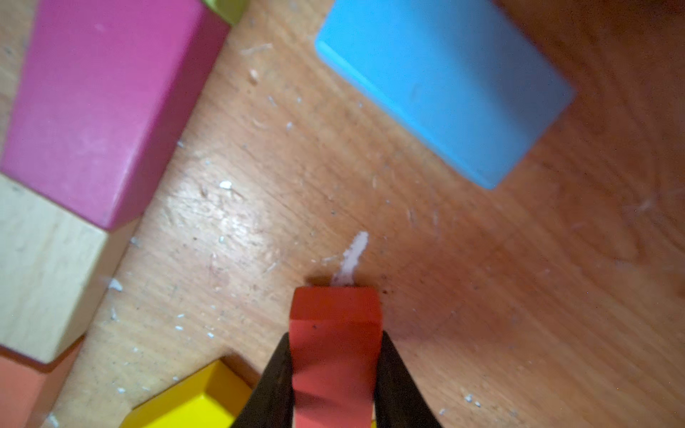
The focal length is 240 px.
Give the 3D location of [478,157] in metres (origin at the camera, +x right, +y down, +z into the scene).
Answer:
(0.038, -0.013, 0.064)

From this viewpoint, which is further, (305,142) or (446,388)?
(446,388)

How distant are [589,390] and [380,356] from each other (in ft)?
0.389

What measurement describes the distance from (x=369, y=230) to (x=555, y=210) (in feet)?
0.215

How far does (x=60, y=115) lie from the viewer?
0.058 m

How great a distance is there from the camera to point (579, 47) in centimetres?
6.7

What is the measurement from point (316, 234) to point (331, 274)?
0.017m

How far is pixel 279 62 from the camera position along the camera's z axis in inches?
2.69

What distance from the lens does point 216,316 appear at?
0.318 feet

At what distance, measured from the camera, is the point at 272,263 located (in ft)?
0.294

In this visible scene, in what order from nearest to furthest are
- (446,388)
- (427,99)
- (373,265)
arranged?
1. (427,99)
2. (373,265)
3. (446,388)

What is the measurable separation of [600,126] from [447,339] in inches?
3.48

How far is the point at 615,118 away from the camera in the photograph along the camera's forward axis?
74mm

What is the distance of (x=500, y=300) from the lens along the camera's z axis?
0.316 feet

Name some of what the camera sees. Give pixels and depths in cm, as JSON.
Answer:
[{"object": "red block", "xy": [335, 311], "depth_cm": 7.6}]

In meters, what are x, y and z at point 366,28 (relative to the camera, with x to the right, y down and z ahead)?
(0.007, -0.039, 0.055)

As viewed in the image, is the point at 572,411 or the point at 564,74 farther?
the point at 572,411

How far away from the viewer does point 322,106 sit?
2.84 inches
